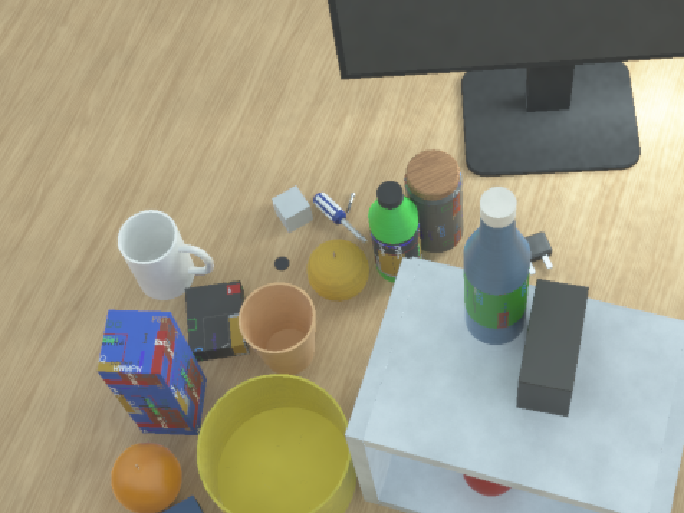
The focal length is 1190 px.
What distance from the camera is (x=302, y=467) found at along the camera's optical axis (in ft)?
4.519

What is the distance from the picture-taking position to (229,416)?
1.367 m

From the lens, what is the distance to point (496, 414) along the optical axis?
1.154 meters

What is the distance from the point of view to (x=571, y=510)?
1312 mm

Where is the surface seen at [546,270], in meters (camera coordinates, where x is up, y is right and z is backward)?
(-0.017, 0.249, -1.465)

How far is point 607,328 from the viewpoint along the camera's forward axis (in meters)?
1.183

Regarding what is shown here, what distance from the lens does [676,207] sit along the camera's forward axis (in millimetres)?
1487

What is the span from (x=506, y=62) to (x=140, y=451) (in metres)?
0.633

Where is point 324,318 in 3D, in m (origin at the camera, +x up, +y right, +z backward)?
(-0.076, -0.022, -1.466)

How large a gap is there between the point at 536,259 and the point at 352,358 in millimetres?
256

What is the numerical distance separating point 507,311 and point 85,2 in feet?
3.028

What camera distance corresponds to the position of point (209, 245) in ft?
5.018

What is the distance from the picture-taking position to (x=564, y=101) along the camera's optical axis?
1540mm

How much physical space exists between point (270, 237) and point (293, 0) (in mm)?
386

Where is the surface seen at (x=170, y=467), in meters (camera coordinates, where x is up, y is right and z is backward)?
(-0.236, -0.192, -1.335)

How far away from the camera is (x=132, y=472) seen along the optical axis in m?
1.322
